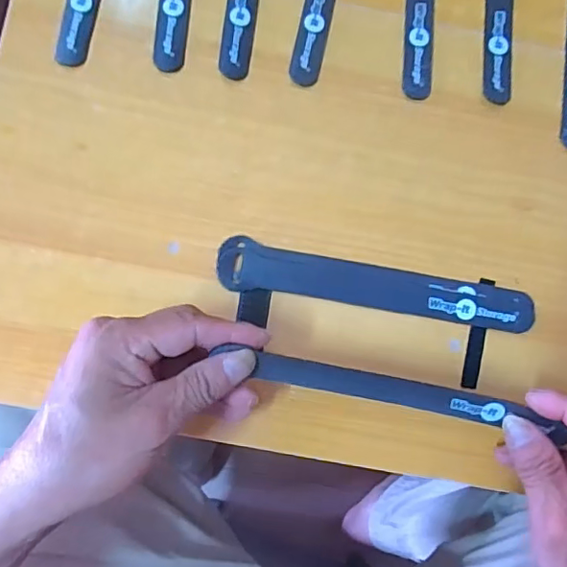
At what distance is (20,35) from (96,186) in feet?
0.358

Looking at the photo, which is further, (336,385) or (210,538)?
(210,538)

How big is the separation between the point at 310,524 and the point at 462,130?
0.794 metres

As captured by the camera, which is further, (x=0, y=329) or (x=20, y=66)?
(x=20, y=66)

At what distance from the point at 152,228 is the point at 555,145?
27.1 centimetres

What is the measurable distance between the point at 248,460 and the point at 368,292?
2.434ft

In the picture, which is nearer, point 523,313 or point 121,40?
point 523,313

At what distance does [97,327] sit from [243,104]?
18.8 cm

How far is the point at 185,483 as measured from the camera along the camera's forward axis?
1.435 ft

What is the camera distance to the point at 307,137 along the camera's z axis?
1.206 ft

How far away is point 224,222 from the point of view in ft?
1.158

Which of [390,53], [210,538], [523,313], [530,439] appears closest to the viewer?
[530,439]

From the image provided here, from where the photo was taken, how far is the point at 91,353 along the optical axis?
0.251m

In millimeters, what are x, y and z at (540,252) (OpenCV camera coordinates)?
(170, -19, 346)

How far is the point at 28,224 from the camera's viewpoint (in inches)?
14.03

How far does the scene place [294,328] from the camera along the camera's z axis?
0.336 m

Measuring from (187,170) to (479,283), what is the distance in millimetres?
201

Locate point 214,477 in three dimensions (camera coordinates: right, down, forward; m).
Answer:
(-0.102, 0.293, 0.783)

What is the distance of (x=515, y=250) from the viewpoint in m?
0.347

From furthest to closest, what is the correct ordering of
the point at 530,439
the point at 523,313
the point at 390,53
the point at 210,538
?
the point at 210,538 > the point at 390,53 > the point at 523,313 > the point at 530,439

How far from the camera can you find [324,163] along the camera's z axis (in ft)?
1.199

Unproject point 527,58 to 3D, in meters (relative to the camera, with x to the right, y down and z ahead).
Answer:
(0.166, -0.150, 0.375)

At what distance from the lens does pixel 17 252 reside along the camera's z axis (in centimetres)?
35.1
